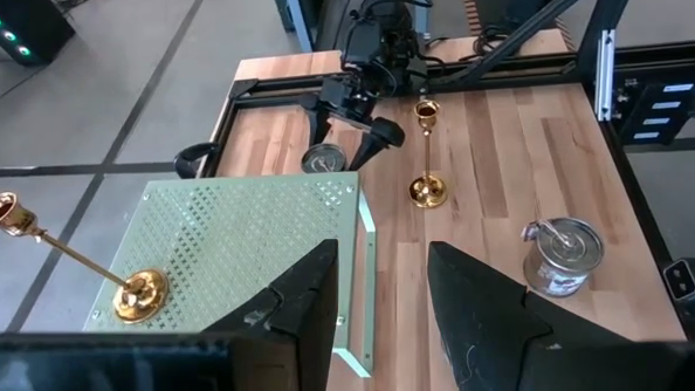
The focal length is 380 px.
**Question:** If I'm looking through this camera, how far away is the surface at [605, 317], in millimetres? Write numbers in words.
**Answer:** four hundred ninety-seven millimetres

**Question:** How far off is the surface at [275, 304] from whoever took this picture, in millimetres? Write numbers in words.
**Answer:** sixty-eight millimetres

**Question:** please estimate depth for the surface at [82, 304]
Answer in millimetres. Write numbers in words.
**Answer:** one thousand five hundred eighty-seven millimetres

